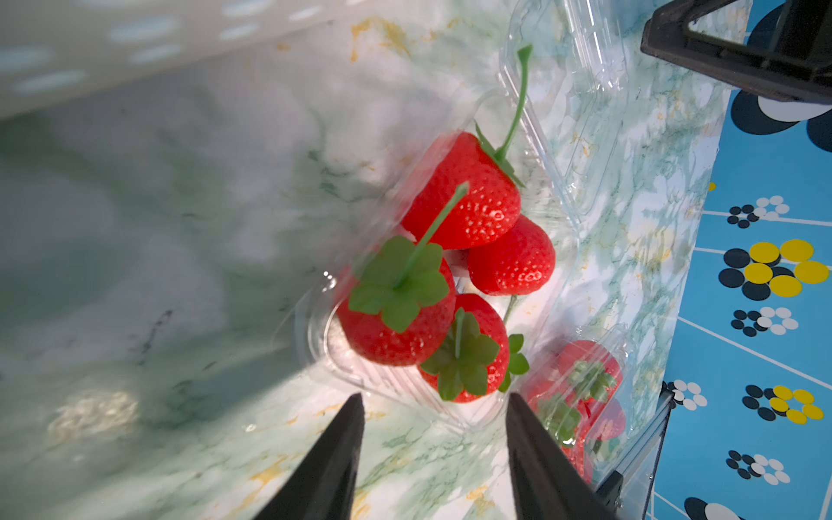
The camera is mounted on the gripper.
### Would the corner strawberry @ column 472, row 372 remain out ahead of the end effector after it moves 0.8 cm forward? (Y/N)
Y

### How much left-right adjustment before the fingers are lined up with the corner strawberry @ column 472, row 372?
Right by 1.7 cm

